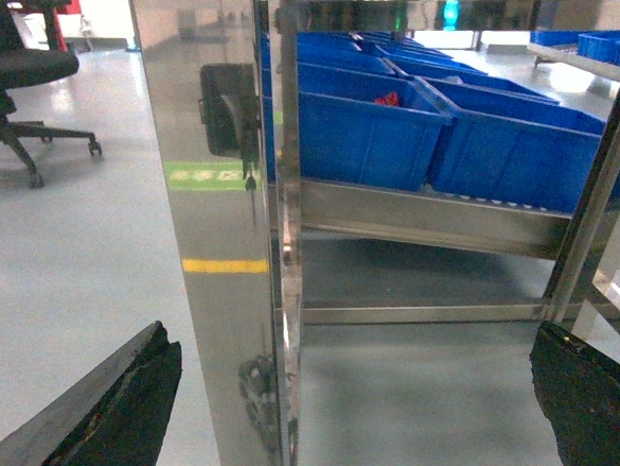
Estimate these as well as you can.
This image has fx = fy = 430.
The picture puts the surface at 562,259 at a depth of 34.1 in.
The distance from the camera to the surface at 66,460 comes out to 2.5 in.
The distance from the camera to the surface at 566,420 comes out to 3.4 in.
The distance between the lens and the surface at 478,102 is 44.3 in.
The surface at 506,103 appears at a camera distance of 44.4 in.
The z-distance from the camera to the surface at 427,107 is 36.4 in.
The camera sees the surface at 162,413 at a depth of 3.6 in.
